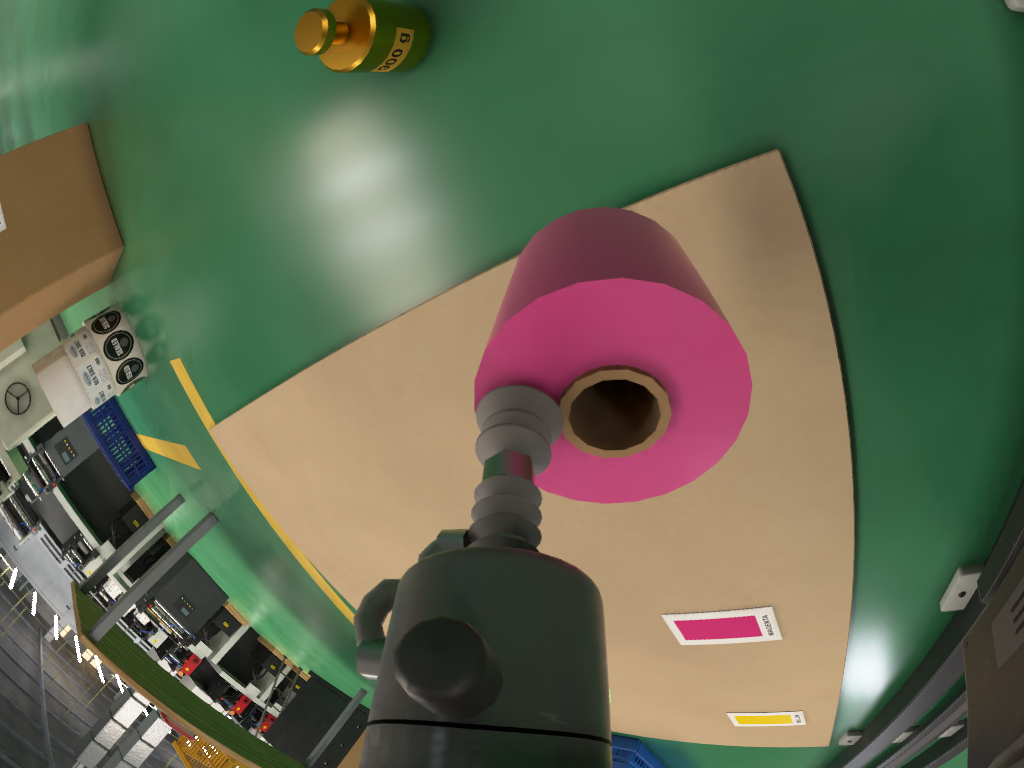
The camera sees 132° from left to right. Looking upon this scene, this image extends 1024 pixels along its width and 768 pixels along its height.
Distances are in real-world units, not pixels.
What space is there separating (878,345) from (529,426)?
0.741ft

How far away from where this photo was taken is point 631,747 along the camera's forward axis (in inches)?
26.96

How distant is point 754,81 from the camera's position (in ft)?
0.527

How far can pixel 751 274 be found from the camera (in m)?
0.211

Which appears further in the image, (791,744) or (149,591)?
(149,591)

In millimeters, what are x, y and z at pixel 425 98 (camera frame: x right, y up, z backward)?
(-56, 184, -241)

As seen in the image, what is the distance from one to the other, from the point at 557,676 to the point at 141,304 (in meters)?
1.003

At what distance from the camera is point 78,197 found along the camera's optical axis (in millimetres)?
492

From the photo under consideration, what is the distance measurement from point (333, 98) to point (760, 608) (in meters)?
0.569

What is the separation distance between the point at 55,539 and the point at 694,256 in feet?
52.173

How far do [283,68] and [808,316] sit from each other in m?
0.423

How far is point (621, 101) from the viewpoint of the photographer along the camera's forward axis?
197 millimetres

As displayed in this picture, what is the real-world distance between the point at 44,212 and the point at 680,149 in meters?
0.986

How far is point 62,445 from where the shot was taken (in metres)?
2.893

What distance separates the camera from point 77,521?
3554mm

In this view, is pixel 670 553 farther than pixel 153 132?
No

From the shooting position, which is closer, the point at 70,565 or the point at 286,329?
the point at 286,329

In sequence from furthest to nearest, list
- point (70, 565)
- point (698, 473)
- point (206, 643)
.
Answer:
point (70, 565) → point (206, 643) → point (698, 473)

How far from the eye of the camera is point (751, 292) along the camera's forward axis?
21.6 centimetres

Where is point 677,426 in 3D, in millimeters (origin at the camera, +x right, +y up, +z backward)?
(48, -12, -121)

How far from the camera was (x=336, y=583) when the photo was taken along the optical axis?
87.9 cm

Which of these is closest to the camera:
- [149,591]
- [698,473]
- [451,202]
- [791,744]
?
[698,473]

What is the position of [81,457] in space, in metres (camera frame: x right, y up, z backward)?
(-4.580, -0.782, -3.078)
